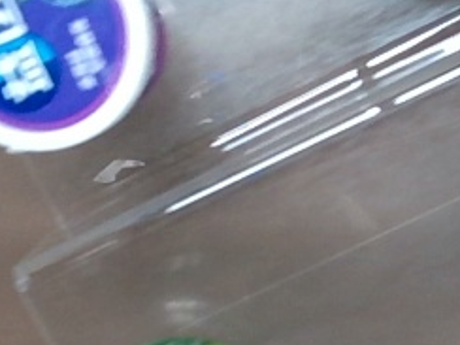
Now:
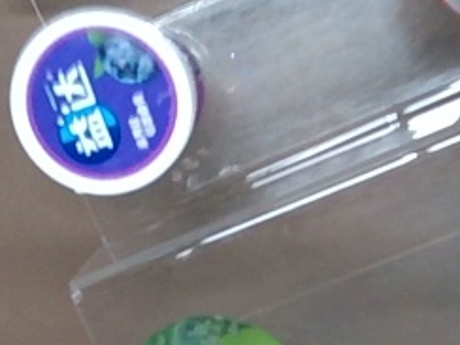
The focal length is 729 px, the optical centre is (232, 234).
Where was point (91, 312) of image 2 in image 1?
[42, 300]
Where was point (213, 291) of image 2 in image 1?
[189, 267]
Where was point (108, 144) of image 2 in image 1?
[44, 85]
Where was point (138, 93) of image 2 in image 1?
[77, 18]
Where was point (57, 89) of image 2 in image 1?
out of view
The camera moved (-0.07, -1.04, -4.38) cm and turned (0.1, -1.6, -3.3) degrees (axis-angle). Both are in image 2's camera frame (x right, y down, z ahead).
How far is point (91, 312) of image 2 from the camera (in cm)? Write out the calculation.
Same point in image 1: (42, 300)
Lens distortion: small
Without the rotation = (42, 300) rotated by (-0.1, 1.6, 3.3) degrees = (60, 290)
Shift in x = 60 - 91 = -31 px
Pixels from centre = 60 - 232 = -172 px
Depth = (focal length * move right - pixels from centre * move ahead) / shift = (729 * (-0.07) - (-172) * (-4.38)) / (-31) = (-51.03 - 753.36) / (-31) = -804.39 / (-31) = 25.9 cm
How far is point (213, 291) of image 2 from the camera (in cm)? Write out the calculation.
Same point in image 1: (189, 267)
Lens distortion: small
Without the rotation = (189, 267) rotated by (-0.1, 1.6, 3.3) degrees = (208, 266)
Shift in y = 266 - 291 = -25 px
Pixels from centre = 266 - 234 = 32 px
Depth = (focal length * move down - pixels from centre * move ahead) / shift = (729 * (-1.04) - 32 * (-4.38)) / (-25) = (-758.16 - (-140.16)) / (-25) = -618 / (-25) = 24.7 cm
